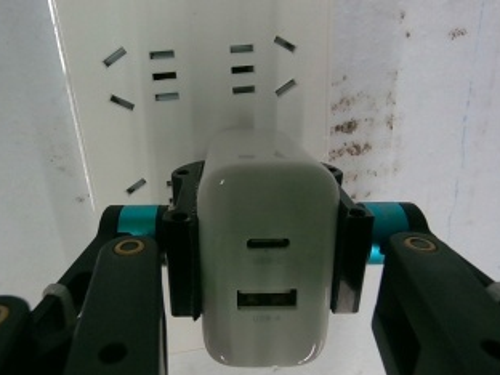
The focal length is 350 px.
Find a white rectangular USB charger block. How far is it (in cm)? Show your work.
Location: (268, 188)
Opposite edges: (201, 248), (334, 248)
Span in the image = 334 − 201 = 133 px
True span ≈ 3.0 cm
Depth = focal length × true span / span in the image = 350 × 3.0 / 133 = 7.9 cm
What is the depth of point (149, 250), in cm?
7.2
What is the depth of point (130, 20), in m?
0.103
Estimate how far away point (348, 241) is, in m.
0.080
